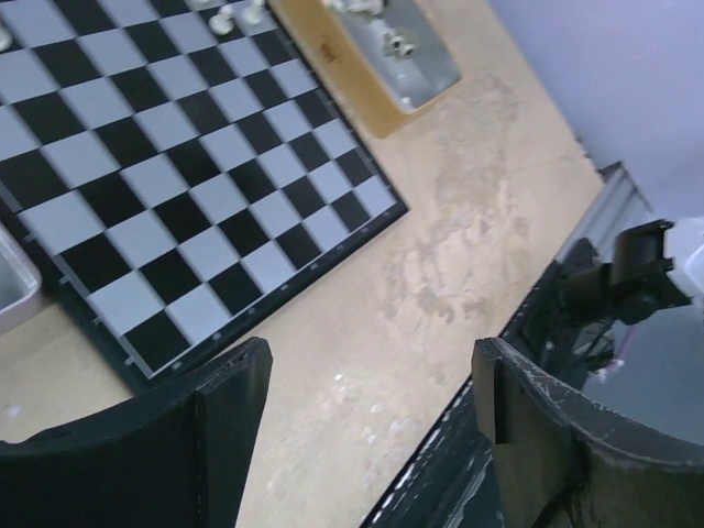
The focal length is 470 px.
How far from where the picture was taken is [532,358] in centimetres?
50.1

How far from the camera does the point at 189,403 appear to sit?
0.308ft

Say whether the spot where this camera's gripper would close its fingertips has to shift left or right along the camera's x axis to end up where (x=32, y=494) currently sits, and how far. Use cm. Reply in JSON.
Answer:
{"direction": "left", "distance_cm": 4.3}

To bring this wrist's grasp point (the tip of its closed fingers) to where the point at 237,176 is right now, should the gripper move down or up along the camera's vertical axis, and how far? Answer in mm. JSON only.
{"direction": "up", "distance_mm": 95}

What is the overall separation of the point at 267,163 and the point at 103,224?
13.1 cm

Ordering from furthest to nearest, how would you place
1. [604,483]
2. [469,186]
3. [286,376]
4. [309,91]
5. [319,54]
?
[469,186] → [319,54] → [309,91] → [286,376] → [604,483]

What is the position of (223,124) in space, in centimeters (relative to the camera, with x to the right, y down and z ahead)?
(-10.1, -11.1, 38.9)

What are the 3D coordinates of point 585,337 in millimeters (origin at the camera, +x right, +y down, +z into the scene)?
(284, 89, 546)

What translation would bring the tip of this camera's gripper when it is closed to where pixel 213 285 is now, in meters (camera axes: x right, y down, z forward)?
(-0.106, -0.011, 0.203)

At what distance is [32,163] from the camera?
1.045 ft

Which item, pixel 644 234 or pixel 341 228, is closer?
pixel 341 228

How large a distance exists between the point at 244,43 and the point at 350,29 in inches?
5.40

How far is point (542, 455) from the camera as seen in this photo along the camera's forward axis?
8.5cm

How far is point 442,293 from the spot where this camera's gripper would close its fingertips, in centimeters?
33.6

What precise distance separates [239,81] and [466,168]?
0.267m

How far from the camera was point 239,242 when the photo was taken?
369 millimetres

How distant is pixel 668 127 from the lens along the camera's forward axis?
62.7 cm

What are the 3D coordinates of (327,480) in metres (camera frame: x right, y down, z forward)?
(-0.019, 0.168, 0.369)

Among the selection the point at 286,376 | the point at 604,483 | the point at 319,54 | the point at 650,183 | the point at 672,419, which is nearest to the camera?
the point at 604,483

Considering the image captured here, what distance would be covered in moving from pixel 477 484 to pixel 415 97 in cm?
40.4

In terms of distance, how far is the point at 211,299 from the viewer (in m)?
0.348

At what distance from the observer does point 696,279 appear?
39.7 centimetres

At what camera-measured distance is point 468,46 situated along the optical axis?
23.73 inches

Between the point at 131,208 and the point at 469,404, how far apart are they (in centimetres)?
33.4

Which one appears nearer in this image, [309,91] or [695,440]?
[309,91]

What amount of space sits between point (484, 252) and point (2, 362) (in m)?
0.422

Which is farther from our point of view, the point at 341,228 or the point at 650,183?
the point at 650,183
